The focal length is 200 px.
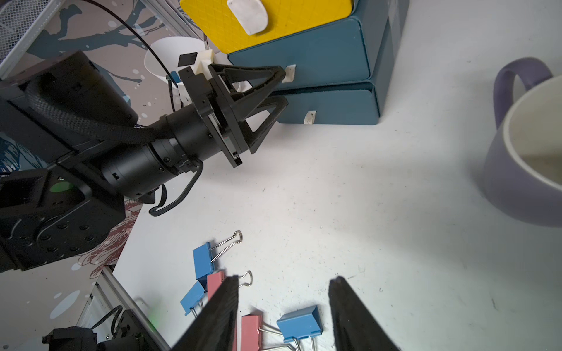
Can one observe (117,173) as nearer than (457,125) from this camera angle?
Yes

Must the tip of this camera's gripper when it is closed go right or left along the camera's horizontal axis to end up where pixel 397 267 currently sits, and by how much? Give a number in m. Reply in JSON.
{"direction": "right", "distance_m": 0.128}

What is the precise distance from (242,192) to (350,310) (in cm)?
32.7

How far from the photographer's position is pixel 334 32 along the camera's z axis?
0.186 m

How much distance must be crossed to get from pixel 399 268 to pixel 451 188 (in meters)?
0.101

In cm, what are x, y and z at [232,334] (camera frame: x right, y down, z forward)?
(-2.1, 6.6, 8.7)

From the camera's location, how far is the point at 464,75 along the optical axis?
0.250 m

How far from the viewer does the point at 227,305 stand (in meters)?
0.077

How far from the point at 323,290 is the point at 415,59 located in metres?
0.333

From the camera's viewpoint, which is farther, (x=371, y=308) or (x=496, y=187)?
(x=371, y=308)

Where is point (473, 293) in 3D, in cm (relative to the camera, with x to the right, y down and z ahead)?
(17.7, 10.4, 18.1)

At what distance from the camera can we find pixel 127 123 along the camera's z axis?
16.5cm

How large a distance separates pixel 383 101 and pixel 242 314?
1.156 feet

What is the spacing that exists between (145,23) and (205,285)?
2.342 feet

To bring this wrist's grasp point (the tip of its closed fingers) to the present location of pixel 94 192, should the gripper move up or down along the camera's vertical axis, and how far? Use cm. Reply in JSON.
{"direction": "up", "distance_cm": 3.6}

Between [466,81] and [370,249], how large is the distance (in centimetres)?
23.0

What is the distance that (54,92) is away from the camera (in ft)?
0.427

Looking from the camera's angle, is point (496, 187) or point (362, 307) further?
point (496, 187)

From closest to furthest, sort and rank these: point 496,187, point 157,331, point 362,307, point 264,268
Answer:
1. point 362,307
2. point 496,187
3. point 264,268
4. point 157,331

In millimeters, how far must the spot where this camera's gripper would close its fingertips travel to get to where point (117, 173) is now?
173

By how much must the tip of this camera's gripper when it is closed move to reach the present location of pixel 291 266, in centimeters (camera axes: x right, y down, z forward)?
(1.4, 7.2, 18.4)

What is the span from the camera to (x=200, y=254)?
1.158 feet

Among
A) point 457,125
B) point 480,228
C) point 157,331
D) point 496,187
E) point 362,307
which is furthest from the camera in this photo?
point 157,331

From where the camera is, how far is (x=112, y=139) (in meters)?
0.154

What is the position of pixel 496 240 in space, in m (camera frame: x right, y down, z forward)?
(0.203, 0.059, 0.185)

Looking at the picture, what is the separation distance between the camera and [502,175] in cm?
14.4

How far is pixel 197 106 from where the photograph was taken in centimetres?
17.5
